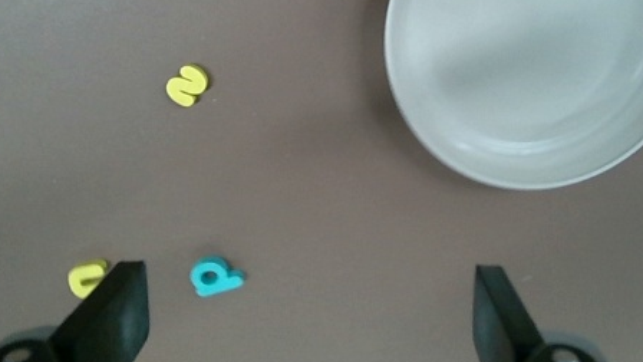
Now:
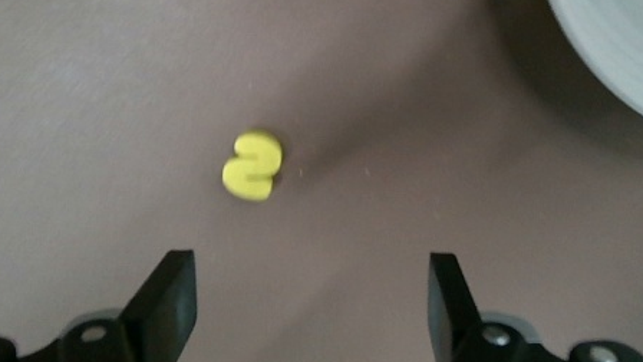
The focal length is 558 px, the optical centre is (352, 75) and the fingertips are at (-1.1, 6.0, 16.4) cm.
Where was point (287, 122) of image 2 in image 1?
[217, 67]
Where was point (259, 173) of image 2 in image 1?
[189, 90]
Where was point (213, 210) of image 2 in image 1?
[155, 102]
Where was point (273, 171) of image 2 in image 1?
[198, 92]
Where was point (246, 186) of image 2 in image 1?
[179, 95]
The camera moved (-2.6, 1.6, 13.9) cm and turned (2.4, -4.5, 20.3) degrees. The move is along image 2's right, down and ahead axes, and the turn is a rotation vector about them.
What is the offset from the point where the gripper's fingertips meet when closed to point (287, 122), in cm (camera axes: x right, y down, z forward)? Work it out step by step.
In image 1: (217, 67)
Lens distortion: small, but the parallax is too slight for a reliable depth
Estimated depth ≈ 21.8 cm
Right of the camera = (x − centre x) × depth ÷ focal length = (287 − 352) × 21.8 ÷ 558 = -2.5 cm
Down from the camera = (y − centre y) × depth ÷ focal length = (122 − 75) × 21.8 ÷ 558 = 1.8 cm
From the fingertips = (right, down, depth) − fingertips = (-2.5, 1.8, 21.8) − (-1.1, 6.0, 16.4) = (-1.4, -4.2, 5.4) cm
Would the fingertips close on that exact spot? no
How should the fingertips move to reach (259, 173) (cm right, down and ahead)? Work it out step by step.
In image 1: (189, 90)
Lens distortion: small
With the camera's turn undone = (189, 90) rotated by (-2.4, 4.5, -20.3) degrees = (253, 160)
Disparity in y = 160 − 173 = -13 px
Pixels from centre = 160 − 75 = 85 px
Depth = (focal length × move down − pixels from centre × move ahead) ÷ disparity = (558 × 1.6 − 85 × 13.9) ÷ (-13) = (892.8 − 1181.5) ÷ (-13) = -288.7 ÷ (-13) = 22.2 cm
Right of the camera = (x − centre x) × depth ÷ focal length = (259 − 352) × 22.2 ÷ 558 = -3.7 cm
Down from the camera = (y − centre y) × depth ÷ focal length = (173 − 75) × 22.2 ÷ 558 = 3.9 cm
From the fingertips = (right, down, depth) − fingertips = (-3.7, 3.9, 22.2) − (-1.1, 6.0, 16.4) = (-2.6, -2.1, 5.8) cm
Would the fingertips close on that exact spot? no
